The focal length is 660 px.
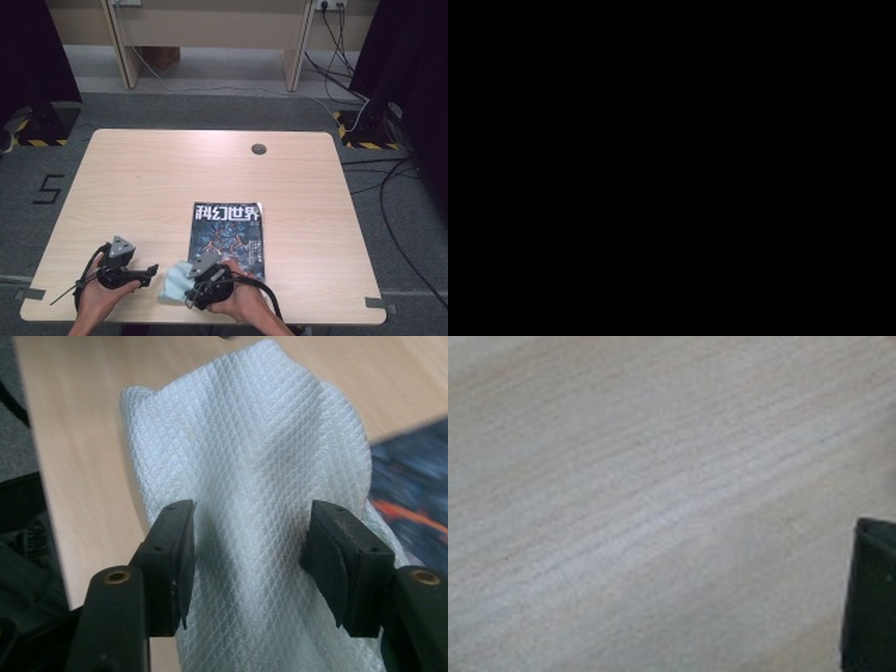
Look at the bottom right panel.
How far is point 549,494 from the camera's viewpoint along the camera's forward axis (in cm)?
12.7

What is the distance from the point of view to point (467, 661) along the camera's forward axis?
4.32 inches

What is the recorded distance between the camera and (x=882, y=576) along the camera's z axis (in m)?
0.089

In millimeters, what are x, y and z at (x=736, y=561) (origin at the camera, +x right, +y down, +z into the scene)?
(12, 11, 129)

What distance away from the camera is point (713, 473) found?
0.136 m

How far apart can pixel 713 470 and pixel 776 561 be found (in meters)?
0.022

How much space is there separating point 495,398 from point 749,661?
7.2cm

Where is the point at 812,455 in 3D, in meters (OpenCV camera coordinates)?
(0.029, -0.010, 0.143)

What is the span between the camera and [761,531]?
13.3cm

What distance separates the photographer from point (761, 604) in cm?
12.6

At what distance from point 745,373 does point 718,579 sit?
49 millimetres

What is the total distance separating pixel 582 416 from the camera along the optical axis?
13.6cm

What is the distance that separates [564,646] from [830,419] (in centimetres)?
7.6

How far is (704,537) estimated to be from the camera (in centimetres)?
13.0

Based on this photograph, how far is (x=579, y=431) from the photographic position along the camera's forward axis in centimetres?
13.4

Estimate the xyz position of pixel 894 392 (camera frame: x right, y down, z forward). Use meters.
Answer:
(0.048, -0.025, 0.155)
